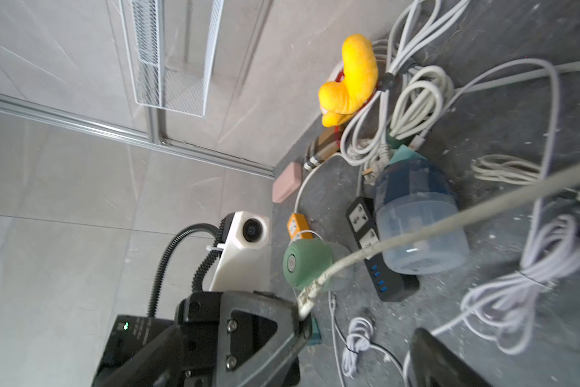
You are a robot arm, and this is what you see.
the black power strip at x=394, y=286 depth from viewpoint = 0.307 metres
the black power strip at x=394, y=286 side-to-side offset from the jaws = right 0.125 metres
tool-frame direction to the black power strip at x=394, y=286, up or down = down
